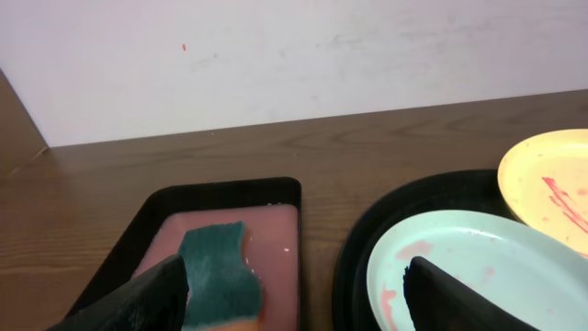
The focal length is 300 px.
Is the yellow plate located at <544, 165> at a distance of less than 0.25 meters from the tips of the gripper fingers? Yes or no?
no

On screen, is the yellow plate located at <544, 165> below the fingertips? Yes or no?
no

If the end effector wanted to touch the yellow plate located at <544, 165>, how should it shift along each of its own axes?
0.286 meters to the right, 0.077 meters down and 0.237 meters forward

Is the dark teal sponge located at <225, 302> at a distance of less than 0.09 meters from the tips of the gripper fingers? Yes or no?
no

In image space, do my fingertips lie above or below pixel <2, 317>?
above

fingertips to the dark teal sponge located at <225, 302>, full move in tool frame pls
0.057 meters to the left, 0.131 meters down and 0.096 meters forward

